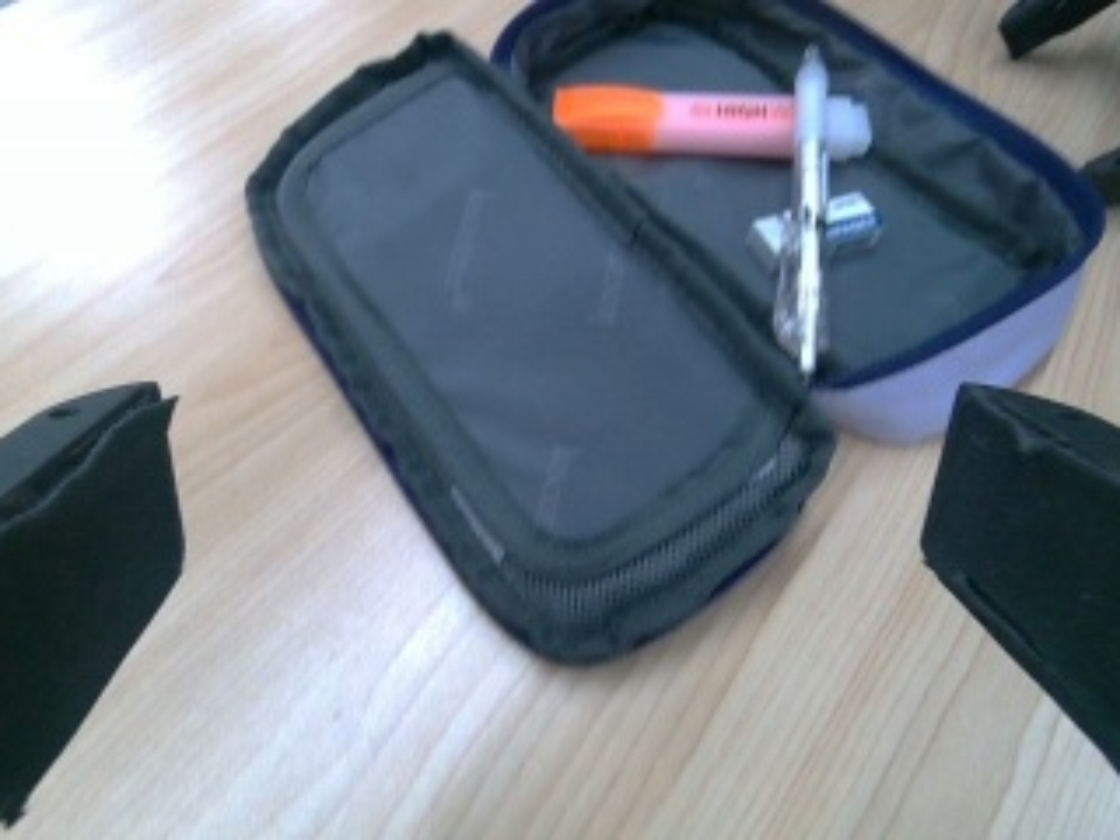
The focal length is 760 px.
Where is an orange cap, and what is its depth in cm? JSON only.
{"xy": [610, 113], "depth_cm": 28.7}
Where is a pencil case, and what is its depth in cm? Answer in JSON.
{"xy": [600, 428], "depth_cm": 21.5}
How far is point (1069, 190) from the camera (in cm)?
24.8
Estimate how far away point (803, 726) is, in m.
0.195
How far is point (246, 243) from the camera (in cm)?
28.7
